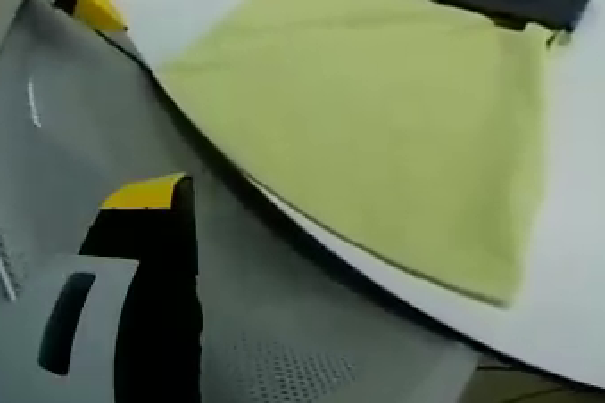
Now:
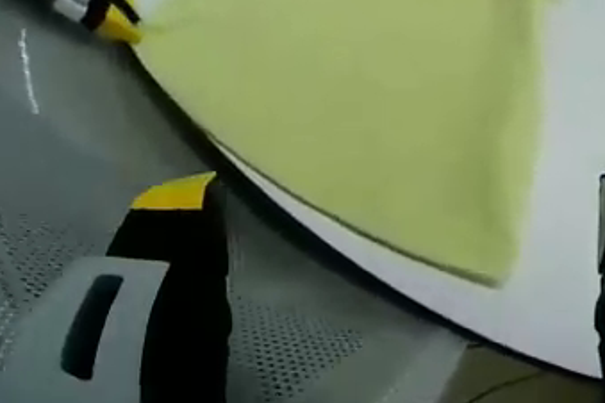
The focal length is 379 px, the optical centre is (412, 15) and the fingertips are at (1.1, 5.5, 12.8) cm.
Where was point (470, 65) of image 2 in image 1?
[482, 115]
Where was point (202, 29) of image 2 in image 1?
[232, 72]
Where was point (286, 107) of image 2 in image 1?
[315, 148]
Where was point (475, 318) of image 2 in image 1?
[487, 334]
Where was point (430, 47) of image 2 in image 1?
[447, 98]
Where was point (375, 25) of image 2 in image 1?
[396, 77]
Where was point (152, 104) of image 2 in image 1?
[181, 136]
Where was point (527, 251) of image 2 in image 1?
[533, 279]
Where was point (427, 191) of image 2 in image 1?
[443, 225]
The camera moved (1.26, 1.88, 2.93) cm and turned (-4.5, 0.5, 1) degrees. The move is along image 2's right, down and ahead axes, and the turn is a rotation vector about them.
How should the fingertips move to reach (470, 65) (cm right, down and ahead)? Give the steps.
Match in image 1: (482, 115)
Lens distortion: too large to triangulate
Estimated depth ~ 24.6 cm
Right of the camera = (x - centre x) * depth / focal length = (470 - 412) * 24.6 / 379 = 3.8 cm
Down from the camera = (y - centre y) * depth / focal length = (65 - 15) * 24.6 / 379 = 3.2 cm
Offset = (right, down, depth) - fingertips = (3.8, 3.2, 24.6) - (1.1, 5.5, 12.8) = (2.7, -2.3, 11.8) cm
Between the fingers? no
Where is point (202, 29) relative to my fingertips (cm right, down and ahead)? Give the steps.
Match in image 1: (232, 72)
Lens distortion: too large to triangulate
Estimated depth ~ 29.6 cm
Right of the camera ~ -18.4 cm
Down from the camera ~ 1.3 cm
Offset = (right, down, depth) - fingertips = (-18.4, 1.3, 29.6) - (1.1, 5.5, 12.8) = (-19.5, -4.2, 16.8) cm
Between the fingers? no
